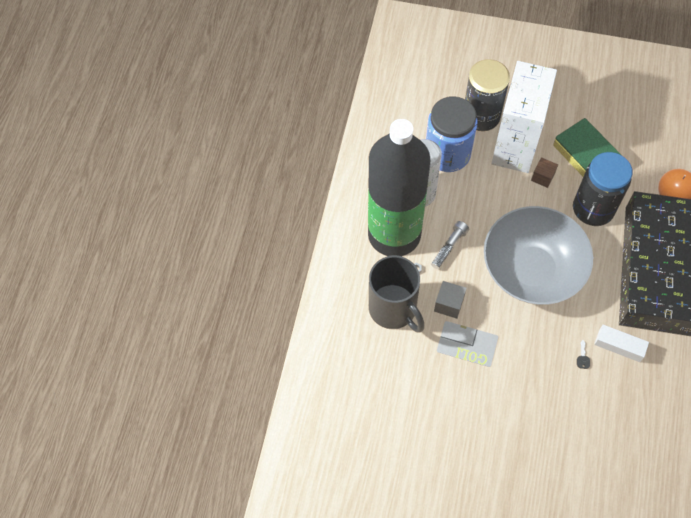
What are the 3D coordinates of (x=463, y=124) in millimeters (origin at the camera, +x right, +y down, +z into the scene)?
(186, -213, 1511)

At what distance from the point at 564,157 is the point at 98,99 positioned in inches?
58.81

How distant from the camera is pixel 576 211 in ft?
5.118

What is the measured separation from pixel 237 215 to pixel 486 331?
113.4cm

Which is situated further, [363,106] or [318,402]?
[363,106]

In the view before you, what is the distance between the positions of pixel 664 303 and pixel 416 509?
19.05 inches

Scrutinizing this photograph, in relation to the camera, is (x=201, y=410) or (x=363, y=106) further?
(x=201, y=410)

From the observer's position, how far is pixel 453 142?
152.1 centimetres

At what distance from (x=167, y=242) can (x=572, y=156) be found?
1206mm

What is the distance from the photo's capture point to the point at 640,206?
1.514m

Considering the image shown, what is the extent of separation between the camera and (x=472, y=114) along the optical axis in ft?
4.984

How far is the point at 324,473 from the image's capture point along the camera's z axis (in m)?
1.400

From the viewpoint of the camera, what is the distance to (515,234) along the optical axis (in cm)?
154.5

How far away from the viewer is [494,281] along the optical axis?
147.1cm

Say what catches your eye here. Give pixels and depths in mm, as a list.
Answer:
- box [523, 116]: 1472 mm
- card [467, 344]: 1481 mm

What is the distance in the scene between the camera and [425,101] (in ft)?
5.490

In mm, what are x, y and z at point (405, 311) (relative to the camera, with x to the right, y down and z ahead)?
(90, 78, 1436)

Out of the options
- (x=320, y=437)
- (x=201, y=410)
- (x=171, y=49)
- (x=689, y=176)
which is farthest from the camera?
(x=171, y=49)
